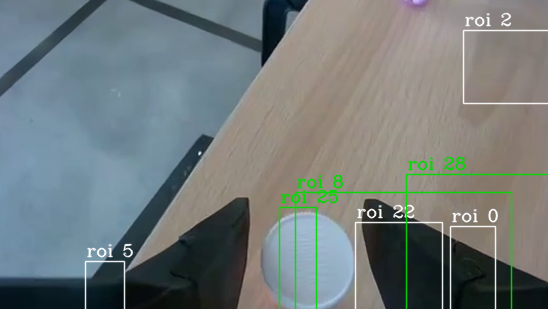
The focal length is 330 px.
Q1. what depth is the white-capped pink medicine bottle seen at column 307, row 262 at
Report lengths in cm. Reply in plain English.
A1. The white-capped pink medicine bottle seen at column 307, row 262 has a depth from the camera of 9 centimeters.

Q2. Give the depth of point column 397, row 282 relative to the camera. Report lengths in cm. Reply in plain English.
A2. Measured from the camera, point column 397, row 282 is 8 centimeters away.

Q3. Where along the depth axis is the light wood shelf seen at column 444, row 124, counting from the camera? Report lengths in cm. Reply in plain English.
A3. The light wood shelf seen at column 444, row 124 lies at roughly 18 centimeters from the camera.

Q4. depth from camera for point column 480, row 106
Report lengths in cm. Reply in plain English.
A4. In this image, the depth of point column 480, row 106 is roughly 19 centimeters.

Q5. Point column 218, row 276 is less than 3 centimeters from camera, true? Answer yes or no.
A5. No

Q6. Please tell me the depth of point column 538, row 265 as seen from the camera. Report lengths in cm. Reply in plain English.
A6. From the look of it, point column 538, row 265 is 15 centimeters from the camera.

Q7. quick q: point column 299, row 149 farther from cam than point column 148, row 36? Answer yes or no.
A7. No

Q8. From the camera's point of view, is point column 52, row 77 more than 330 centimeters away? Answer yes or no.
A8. No

